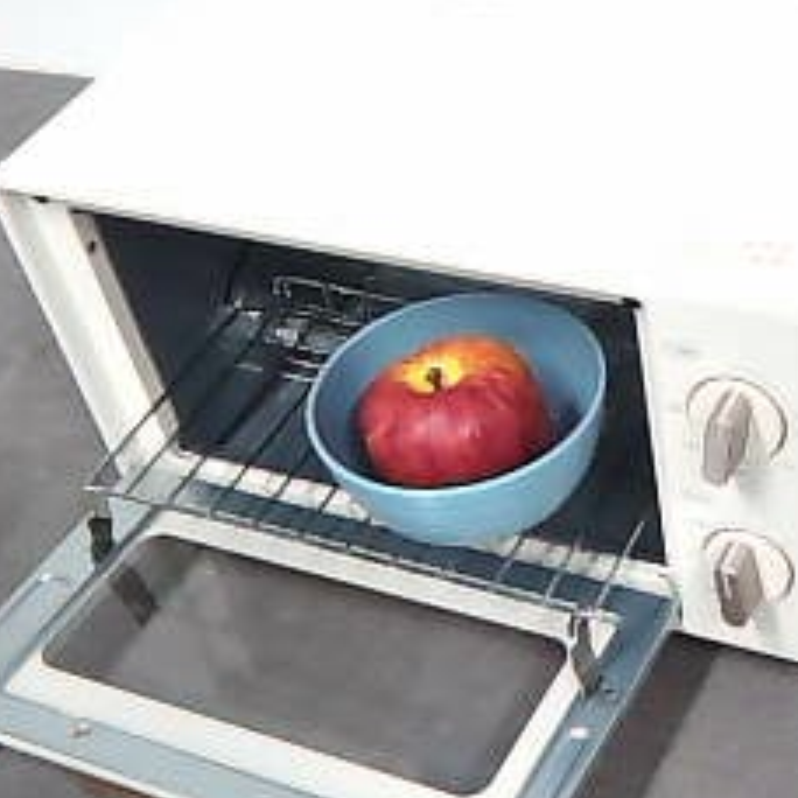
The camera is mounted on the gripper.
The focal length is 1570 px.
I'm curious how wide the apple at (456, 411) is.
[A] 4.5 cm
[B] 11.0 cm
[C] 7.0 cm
C
